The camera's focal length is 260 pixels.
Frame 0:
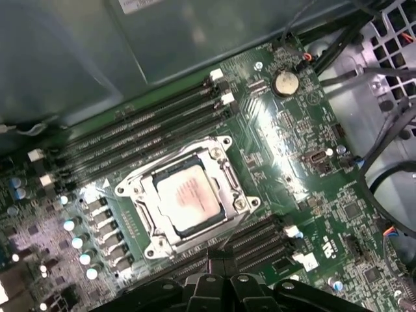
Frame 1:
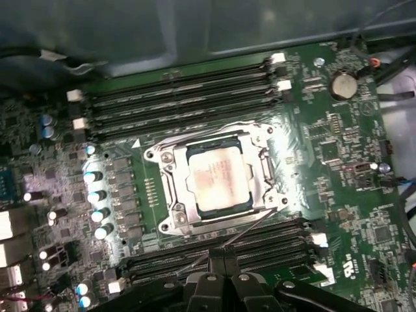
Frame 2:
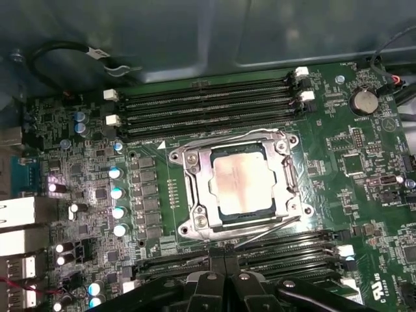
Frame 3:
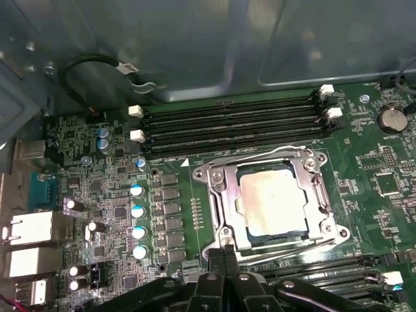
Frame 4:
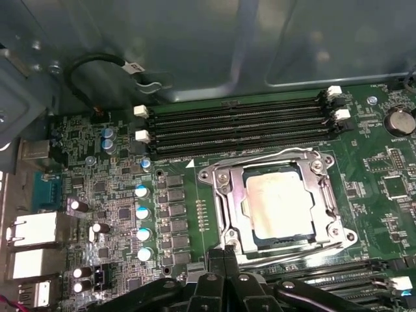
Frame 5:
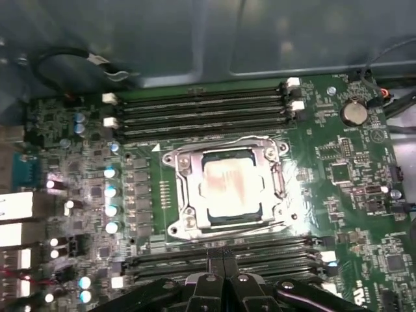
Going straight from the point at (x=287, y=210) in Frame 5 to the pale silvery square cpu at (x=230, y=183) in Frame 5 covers 5.0 cm.
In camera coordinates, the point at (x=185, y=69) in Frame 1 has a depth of 19.8 cm.
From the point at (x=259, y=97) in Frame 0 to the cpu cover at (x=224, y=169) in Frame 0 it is 6.7 cm.
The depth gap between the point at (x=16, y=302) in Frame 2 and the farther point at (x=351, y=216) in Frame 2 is 3.5 cm.
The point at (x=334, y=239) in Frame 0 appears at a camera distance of 21.9 cm.
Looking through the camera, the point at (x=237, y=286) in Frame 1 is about 10.5 cm away.
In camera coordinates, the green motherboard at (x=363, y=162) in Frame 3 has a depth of 19.6 cm.
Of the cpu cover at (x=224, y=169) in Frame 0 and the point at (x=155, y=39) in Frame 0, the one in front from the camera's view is the point at (x=155, y=39) in Frame 0.
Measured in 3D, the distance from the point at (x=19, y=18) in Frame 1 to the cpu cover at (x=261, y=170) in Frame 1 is 16.6 cm.
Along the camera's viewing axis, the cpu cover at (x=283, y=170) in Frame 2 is 19.4 cm out.
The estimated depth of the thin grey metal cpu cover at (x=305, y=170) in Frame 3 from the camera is 18.7 cm.
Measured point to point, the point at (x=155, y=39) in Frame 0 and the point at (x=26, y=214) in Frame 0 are 16.9 cm apart.
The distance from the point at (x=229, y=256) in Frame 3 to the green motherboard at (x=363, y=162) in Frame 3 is 13.3 cm.
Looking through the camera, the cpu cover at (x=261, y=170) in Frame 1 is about 19.5 cm away.
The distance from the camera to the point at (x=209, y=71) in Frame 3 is 18.6 cm.
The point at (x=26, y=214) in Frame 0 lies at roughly 20.0 cm from the camera.
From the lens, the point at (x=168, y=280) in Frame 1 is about 10.6 cm away.
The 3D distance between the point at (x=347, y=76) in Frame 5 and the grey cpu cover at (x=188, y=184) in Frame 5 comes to 17.2 cm.
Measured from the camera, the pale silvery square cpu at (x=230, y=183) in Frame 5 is 19.8 cm away.
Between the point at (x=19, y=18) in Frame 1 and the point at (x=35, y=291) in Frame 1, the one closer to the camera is the point at (x=19, y=18) in Frame 1.
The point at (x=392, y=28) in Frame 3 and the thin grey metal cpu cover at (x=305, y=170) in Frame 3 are 10.8 cm apart.
